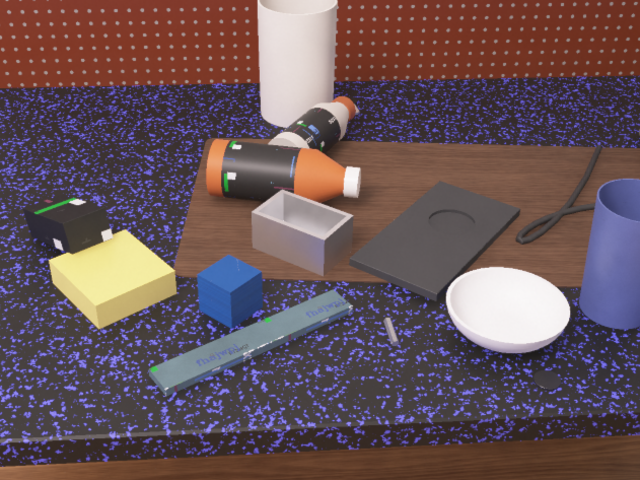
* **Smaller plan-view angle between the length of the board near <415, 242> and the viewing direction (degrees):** 34
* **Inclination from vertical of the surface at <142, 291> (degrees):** 1
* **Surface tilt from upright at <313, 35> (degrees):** 1
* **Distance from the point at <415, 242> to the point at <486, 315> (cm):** 11.3
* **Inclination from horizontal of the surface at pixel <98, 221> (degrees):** 72
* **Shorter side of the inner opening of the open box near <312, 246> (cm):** 4.0
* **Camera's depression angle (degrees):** 34
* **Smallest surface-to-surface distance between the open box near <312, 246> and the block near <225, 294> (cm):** 6.2
